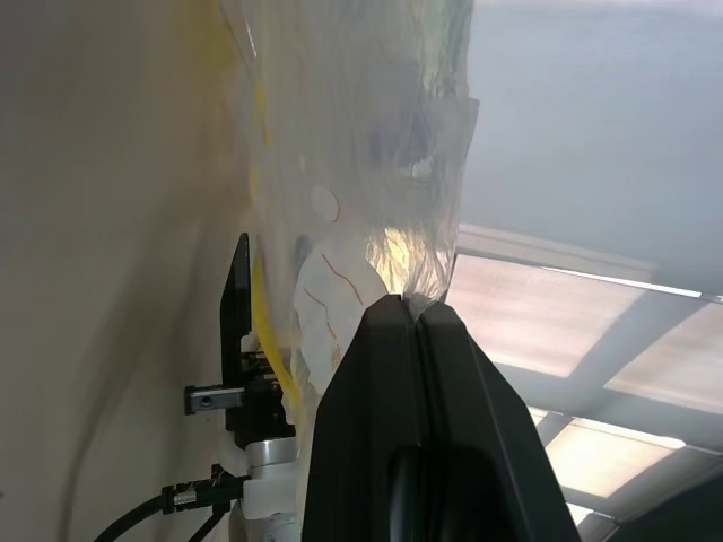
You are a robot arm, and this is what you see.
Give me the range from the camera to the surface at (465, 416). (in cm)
It's 6.2cm away.
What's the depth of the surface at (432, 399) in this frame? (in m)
Close to 0.067m.
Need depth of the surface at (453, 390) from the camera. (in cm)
Its depth is about 6.5cm.
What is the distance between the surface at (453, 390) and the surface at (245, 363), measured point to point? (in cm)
18.5cm or so.
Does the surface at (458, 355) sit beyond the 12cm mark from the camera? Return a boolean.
False
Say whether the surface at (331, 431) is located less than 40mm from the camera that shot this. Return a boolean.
False
